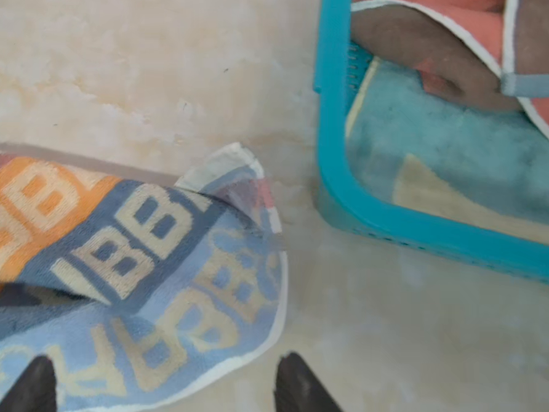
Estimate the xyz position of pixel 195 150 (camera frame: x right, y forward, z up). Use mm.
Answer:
(-58, 300, 38)

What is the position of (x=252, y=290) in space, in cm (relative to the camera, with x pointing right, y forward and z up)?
(-1.6, 26.4, -4.6)

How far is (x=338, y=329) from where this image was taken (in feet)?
0.957

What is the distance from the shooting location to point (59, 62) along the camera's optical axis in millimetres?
289

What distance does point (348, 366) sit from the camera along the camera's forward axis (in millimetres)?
286

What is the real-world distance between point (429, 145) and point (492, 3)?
0.106 m

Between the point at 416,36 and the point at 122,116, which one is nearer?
the point at 122,116

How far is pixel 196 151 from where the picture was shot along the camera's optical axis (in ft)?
0.983

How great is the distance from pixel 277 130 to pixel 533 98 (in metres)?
0.178

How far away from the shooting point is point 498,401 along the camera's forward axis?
30.7 centimetres

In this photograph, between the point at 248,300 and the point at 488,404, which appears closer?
the point at 248,300

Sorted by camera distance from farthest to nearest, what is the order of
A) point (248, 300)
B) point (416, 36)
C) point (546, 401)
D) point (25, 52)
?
1. point (416, 36)
2. point (546, 401)
3. point (25, 52)
4. point (248, 300)

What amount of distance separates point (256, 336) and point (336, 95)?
134mm

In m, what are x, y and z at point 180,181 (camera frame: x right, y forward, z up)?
(-0.064, 0.275, 0.015)

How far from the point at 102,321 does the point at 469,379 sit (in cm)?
22.3

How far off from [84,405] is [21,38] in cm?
25.7

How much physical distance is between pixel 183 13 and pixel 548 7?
0.257 m

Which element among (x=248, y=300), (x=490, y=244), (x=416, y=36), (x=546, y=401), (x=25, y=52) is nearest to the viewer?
(x=490, y=244)

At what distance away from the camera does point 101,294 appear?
21.7 centimetres

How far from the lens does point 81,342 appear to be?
8.19 inches

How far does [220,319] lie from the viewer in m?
0.245

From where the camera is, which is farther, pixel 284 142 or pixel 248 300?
pixel 284 142

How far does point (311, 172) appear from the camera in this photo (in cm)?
32.0
